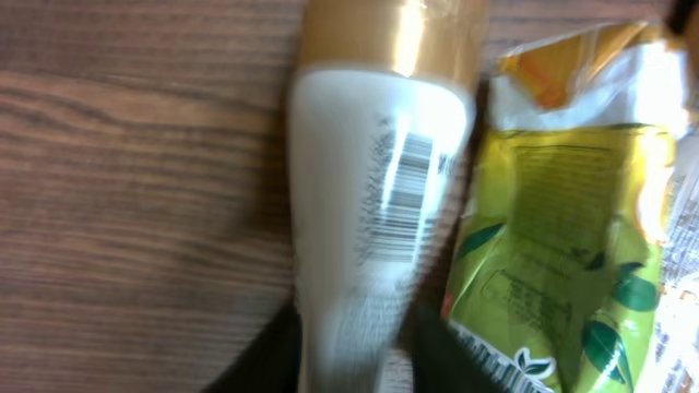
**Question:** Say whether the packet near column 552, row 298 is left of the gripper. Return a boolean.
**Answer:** False

